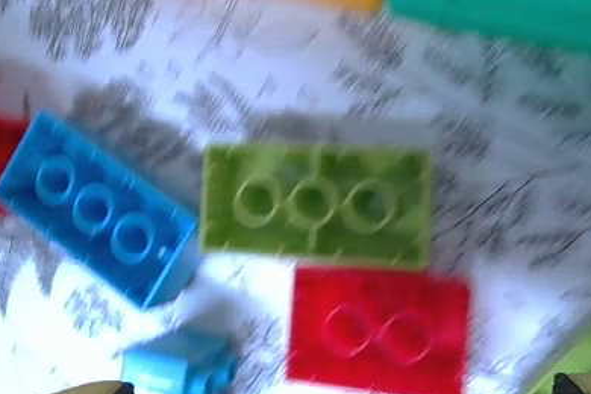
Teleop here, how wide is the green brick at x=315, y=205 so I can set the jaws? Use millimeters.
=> 32
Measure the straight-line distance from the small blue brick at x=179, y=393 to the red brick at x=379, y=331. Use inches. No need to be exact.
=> 2
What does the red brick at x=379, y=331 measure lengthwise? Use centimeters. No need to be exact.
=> 5
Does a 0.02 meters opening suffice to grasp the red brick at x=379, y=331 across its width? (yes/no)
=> no
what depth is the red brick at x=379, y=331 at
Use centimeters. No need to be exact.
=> 16
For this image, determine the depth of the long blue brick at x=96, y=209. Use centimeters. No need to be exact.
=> 18
